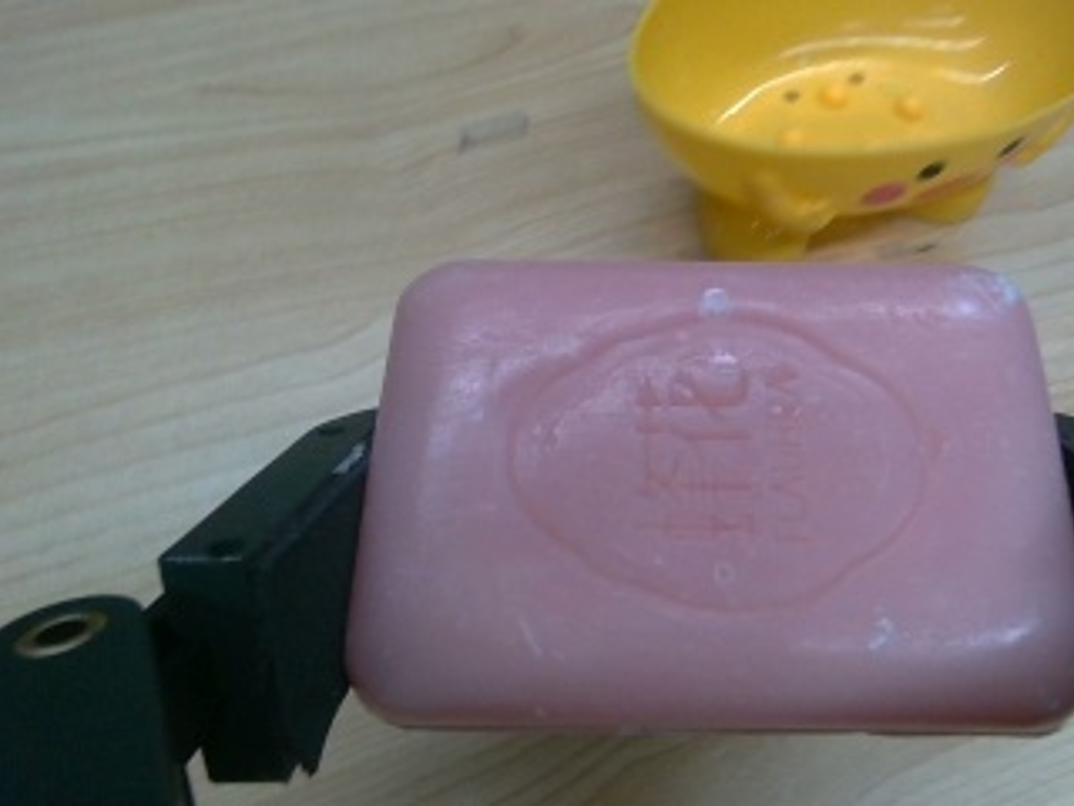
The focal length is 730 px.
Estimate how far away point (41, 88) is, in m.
0.215
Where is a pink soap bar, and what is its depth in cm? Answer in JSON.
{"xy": [716, 508], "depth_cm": 7.4}
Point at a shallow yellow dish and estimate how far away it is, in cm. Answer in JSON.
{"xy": [837, 109], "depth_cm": 19.0}
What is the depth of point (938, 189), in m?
0.164
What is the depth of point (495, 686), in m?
0.070
